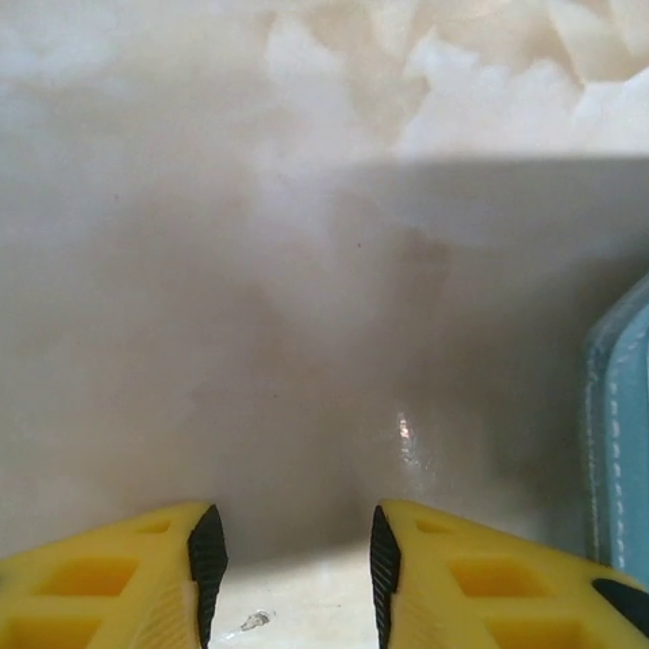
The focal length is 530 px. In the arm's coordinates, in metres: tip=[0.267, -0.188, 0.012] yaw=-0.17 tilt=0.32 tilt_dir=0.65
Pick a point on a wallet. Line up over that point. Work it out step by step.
Wallet: at (646, 517)
Spot straight below the gripper: (291, 519)
Offset right in the picture ≈ 0.038 m
Offset up in the picture ≈ 0.016 m
Picture right, in the arm's axes = (cos(yaw), sin(yaw)) = (cos(-0.17), sin(-0.17)) = (0.986, -0.169)
Picture up, in the arm's axes = (-sin(yaw), cos(yaw)) = (0.169, 0.986)
Move = offset right × picture right + offset up × picture up = 0.038 × (0.986, -0.169) + 0.016 × (0.169, 0.986) = (0.040, 0.009) m
Target = tip + move = (0.267, -0.188) + (0.040, 0.009) = (0.307, -0.179) m
Distance to move = √(0.040² + 0.009²) = 0.041 m
Lined up before the move (within 0.02 m)? 0.041 ≥ 0.02, so no
